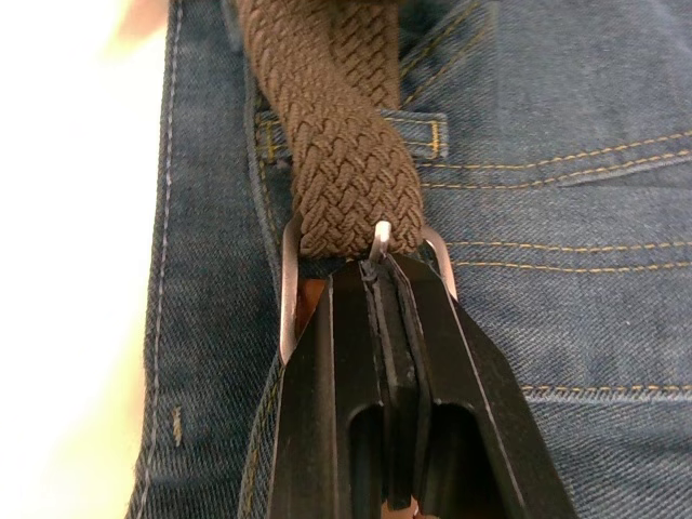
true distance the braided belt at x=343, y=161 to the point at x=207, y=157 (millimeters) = 45
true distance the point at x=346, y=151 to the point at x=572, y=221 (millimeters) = 71
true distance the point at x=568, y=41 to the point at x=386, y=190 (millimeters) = 101
